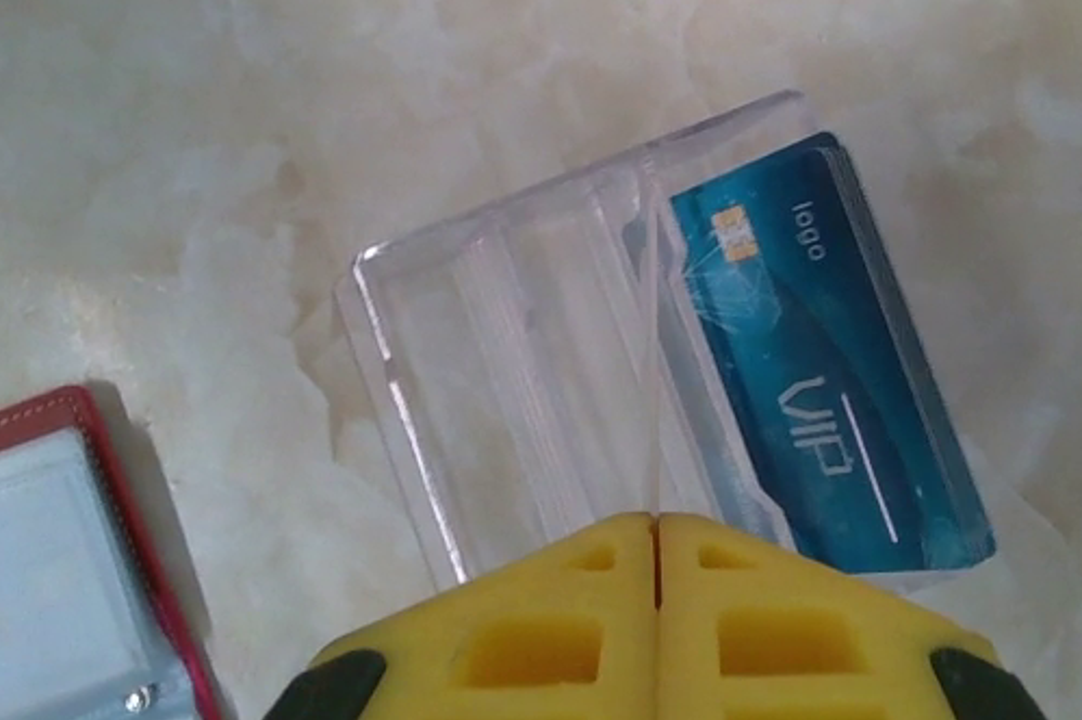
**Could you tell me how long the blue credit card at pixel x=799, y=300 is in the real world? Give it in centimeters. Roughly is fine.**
About 9 centimeters.

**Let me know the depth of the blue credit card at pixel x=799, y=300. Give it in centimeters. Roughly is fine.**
Roughly 17 centimeters.

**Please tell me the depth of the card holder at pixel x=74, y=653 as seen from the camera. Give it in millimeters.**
Roughly 202 millimeters.

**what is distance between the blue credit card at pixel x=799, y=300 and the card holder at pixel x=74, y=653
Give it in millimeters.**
Just about 191 millimeters.

